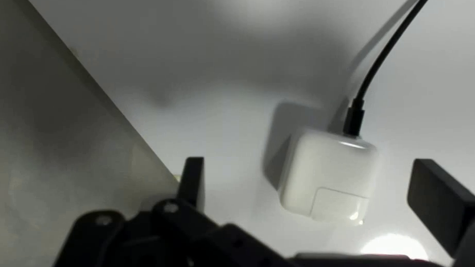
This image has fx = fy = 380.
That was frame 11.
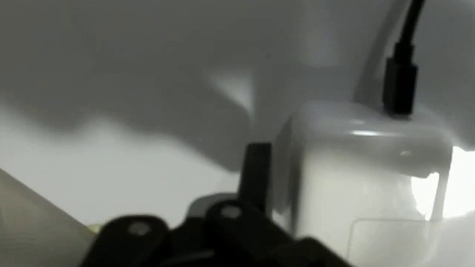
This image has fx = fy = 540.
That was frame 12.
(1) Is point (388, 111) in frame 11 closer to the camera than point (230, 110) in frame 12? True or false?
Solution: False.
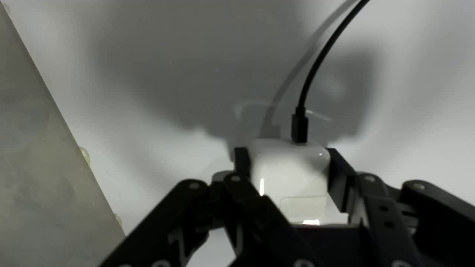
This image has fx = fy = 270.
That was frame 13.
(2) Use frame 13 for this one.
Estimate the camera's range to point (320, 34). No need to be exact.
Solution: ~16 centimetres.
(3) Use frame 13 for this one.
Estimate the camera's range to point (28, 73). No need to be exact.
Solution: ~18 centimetres.
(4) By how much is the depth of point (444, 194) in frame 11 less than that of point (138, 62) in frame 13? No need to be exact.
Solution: 4 centimetres.
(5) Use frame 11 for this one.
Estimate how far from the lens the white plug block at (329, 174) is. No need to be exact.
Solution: ~20 centimetres.
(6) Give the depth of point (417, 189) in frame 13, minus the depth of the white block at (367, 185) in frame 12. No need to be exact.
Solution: -3 centimetres.
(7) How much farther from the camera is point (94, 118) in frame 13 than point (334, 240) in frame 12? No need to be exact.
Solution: 3 centimetres.
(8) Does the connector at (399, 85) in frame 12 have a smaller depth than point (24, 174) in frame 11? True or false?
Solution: True.
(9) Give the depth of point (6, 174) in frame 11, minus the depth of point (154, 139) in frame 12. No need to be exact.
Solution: 7 centimetres.
